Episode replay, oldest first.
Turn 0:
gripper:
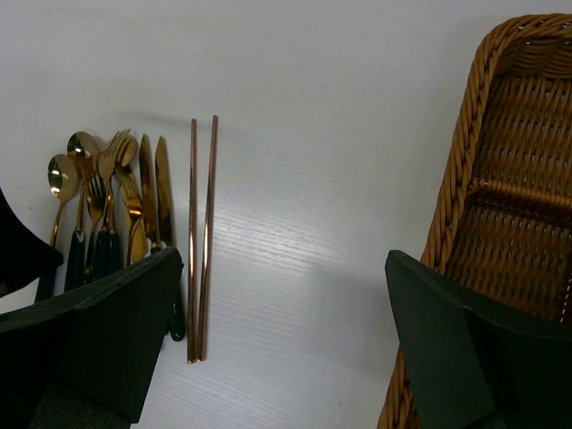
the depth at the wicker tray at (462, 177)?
~9.3 inches
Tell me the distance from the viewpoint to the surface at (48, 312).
~3.2 inches
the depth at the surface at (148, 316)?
~4.7 inches
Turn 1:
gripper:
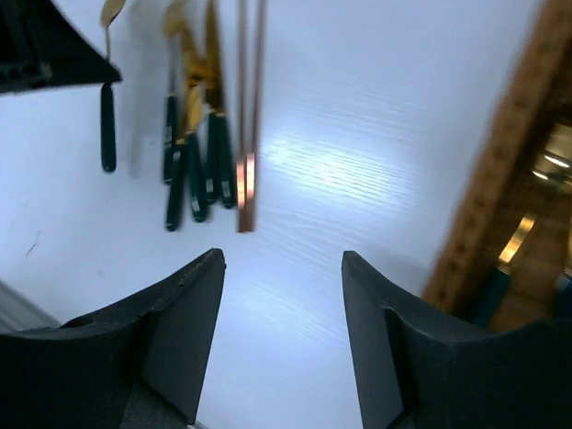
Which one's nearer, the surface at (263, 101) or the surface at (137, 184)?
The surface at (263, 101)
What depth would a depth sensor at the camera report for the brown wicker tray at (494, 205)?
~7.2 inches
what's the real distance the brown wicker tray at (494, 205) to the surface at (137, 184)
~12.7 inches
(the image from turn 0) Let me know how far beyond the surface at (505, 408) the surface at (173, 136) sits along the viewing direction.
~11.5 inches
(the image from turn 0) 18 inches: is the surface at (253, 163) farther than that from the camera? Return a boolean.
False
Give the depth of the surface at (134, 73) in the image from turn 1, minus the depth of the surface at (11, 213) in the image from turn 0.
2.6 inches
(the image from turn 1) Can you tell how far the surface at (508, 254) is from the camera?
~8.8 inches
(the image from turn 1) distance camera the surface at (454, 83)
~9.6 inches
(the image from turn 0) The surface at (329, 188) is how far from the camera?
~12.5 inches
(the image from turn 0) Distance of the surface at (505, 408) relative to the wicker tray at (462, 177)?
~7.7 inches
